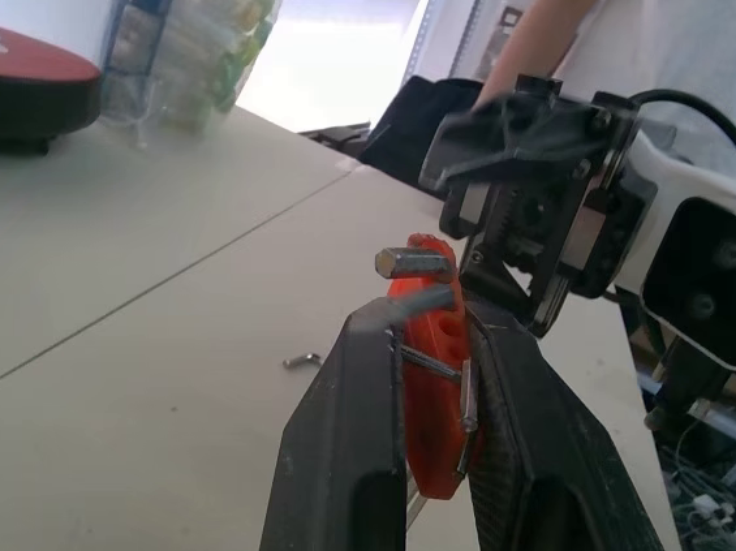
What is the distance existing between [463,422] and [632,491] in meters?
0.023

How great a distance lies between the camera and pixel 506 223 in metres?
0.169

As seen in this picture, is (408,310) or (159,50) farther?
(159,50)

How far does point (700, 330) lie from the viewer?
0.498 ft

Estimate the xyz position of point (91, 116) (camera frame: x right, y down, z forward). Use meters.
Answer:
(-0.240, -0.138, 0.446)

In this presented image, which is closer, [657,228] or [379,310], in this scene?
[379,310]

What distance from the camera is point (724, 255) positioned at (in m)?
0.144

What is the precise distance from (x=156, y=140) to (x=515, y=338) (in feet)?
1.786

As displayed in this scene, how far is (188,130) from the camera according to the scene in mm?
584

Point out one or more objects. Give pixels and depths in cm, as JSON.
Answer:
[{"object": "person", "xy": [689, 39], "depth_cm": 70.8}]

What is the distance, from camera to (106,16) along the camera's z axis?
1.648 feet

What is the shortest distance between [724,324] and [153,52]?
0.558 meters

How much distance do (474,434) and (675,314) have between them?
117 mm

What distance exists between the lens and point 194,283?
1.180 ft

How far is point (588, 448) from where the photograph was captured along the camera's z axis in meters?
0.063

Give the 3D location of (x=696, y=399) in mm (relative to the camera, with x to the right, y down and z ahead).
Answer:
(117, 44, 179)

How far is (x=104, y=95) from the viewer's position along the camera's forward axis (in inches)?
20.67

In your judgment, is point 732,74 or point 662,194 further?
point 732,74
